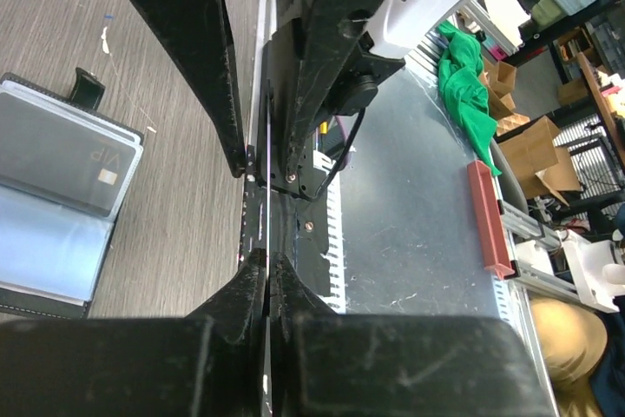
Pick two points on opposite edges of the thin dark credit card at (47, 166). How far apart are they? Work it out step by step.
Actual size ≈ 5.4 cm
Opposite edges: (36, 194), (67, 118)
Apparent size = √((67 - 36)² + (194 - 118)²) = 82 px
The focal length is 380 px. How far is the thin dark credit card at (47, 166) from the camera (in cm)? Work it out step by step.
Distance from the camera = focal length × actual size / apparent size = 380 × 5.4 / 82 = 25.0 cm
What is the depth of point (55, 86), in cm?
28.8
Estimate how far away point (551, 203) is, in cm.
272.2
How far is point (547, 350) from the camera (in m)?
0.66
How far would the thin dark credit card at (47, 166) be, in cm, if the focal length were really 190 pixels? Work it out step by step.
Distance from the camera = focal length × actual size / apparent size = 190 × 5.4 / 82 = 12.5 cm
